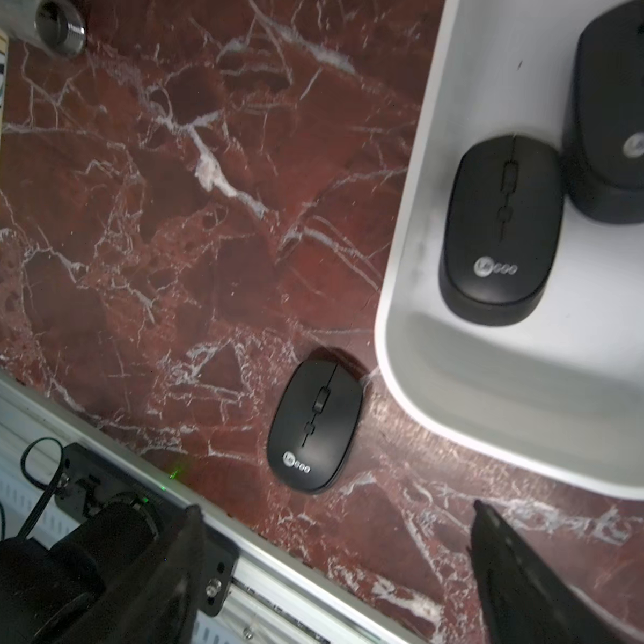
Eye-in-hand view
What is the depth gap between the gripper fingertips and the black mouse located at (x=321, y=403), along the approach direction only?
0.131 meters ahead.

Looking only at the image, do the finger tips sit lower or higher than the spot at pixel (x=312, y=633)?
In the image, the finger tips appear higher than the spot at pixel (x=312, y=633).

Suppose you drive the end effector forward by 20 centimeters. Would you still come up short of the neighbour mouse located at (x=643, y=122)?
no

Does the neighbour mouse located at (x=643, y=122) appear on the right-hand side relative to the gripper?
yes

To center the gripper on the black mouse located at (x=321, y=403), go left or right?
The answer is left.

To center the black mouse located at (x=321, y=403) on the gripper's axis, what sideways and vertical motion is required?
It's 0.013 meters to the left and 0.068 meters down.

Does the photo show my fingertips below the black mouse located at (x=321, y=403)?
Yes.

